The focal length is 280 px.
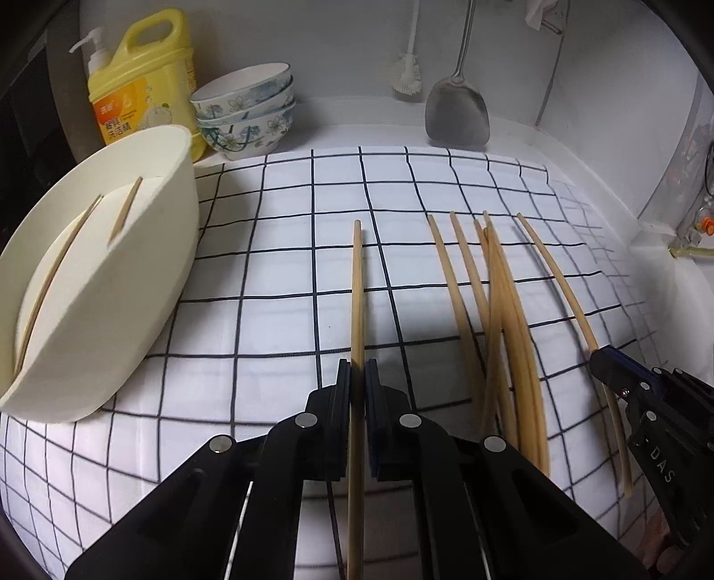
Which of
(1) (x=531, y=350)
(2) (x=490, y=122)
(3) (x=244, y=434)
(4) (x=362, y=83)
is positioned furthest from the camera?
(2) (x=490, y=122)

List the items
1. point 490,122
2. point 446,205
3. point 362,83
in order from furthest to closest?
point 490,122 > point 362,83 > point 446,205

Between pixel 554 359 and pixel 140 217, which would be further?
pixel 554 359

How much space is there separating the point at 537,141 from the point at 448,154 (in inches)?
11.79

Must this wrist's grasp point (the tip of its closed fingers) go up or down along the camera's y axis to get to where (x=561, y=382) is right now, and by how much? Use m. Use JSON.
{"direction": "down", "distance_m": 0.022}

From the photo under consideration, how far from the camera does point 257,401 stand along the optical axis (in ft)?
0.427

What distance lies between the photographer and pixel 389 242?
0.198 m

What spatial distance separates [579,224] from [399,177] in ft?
0.765

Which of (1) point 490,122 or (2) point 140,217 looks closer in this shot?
(2) point 140,217

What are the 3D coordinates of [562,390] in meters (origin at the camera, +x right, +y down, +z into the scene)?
(0.137, 0.061, 0.137)

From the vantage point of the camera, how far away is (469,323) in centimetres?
16.3

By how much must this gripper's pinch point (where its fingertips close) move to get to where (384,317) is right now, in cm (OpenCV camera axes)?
(1.7, -2.3, 3.3)

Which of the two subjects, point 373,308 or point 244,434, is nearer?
point 244,434

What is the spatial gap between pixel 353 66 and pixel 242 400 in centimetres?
39.8

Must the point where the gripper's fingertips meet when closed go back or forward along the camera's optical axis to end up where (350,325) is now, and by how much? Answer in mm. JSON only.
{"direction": "forward", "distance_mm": 29}

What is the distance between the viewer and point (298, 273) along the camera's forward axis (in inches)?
7.02

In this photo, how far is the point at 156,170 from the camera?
0.207 m

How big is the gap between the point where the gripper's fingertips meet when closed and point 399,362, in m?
0.029

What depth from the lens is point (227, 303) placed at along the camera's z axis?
16.2 cm

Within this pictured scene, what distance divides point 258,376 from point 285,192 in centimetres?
16.3

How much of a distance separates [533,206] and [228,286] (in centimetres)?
30.5

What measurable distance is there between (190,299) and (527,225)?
0.288 meters

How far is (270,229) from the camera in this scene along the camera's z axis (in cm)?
20.1

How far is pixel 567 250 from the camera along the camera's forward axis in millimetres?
212

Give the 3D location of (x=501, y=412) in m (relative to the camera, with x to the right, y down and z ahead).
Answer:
(0.082, 0.065, 0.130)

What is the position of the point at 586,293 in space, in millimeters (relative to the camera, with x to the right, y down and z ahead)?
(206, -4, 183)

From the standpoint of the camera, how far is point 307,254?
18.8 cm
